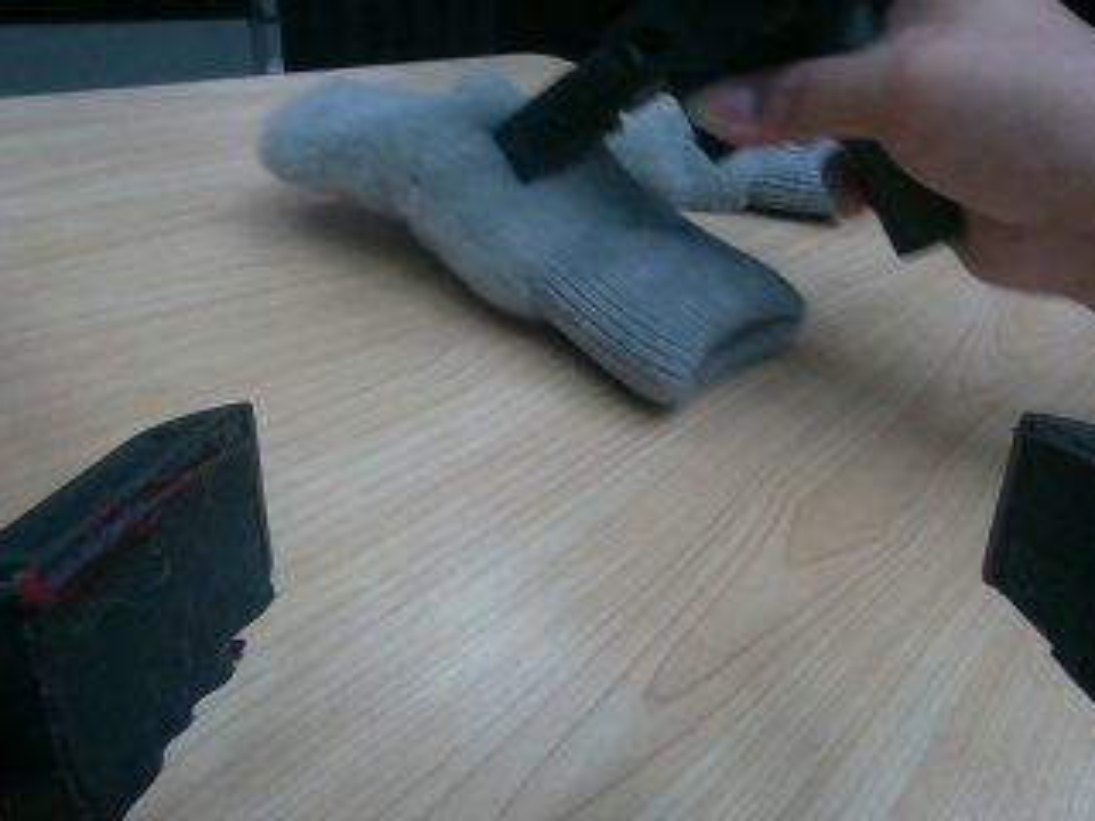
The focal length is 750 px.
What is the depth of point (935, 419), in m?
0.26
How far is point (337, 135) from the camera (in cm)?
27.5
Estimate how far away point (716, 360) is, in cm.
25.6
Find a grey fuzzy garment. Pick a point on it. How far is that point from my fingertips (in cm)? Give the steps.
Where the fingertips would meet: at (621, 460), depth ~ 11.4 cm
Grey fuzzy garment: at (569, 248), depth ~ 25.6 cm
Forward = object depth - fingertip depth = 25.6 - 11.4 = 14.2 cm
Right of the fingertips ~ -0.6 cm
Down from the fingertips ~ -6.4 cm
Straight-line distance = sqrt(forward**2 + right**2 + down**2) = sqrt(14.2**2 + (-0.6)**2 + (-6.4)**2) = 15.6 cm
